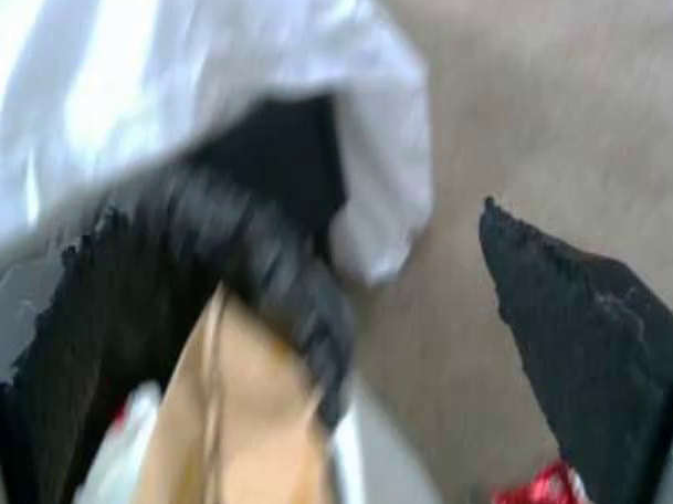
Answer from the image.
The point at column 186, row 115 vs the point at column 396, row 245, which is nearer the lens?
point at column 186, row 115
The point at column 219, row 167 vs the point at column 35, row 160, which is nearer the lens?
point at column 35, row 160
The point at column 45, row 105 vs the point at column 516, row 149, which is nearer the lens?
point at column 45, row 105
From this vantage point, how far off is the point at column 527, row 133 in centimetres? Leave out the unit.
88.5
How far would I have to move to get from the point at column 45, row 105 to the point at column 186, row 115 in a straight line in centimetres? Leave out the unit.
9.9
